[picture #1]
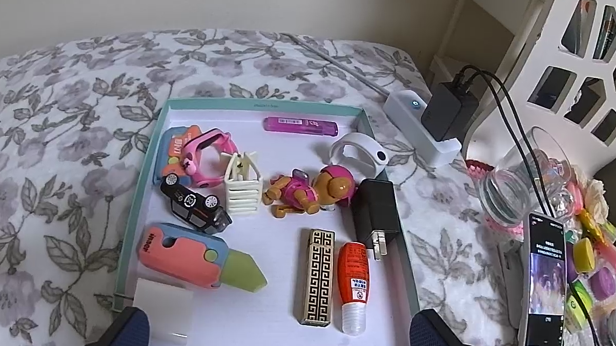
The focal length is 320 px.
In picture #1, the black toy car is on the left.
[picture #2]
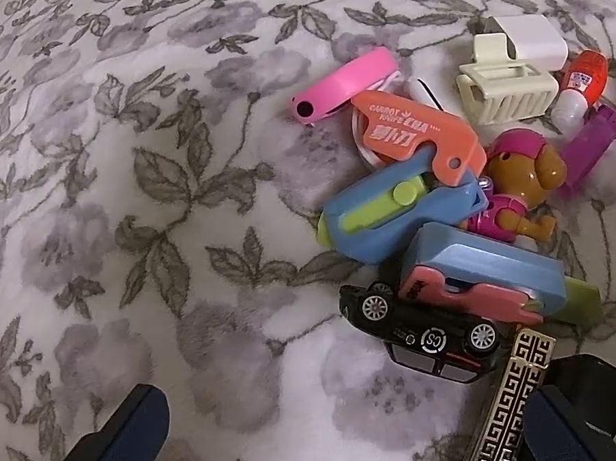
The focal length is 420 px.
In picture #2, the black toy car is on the right.
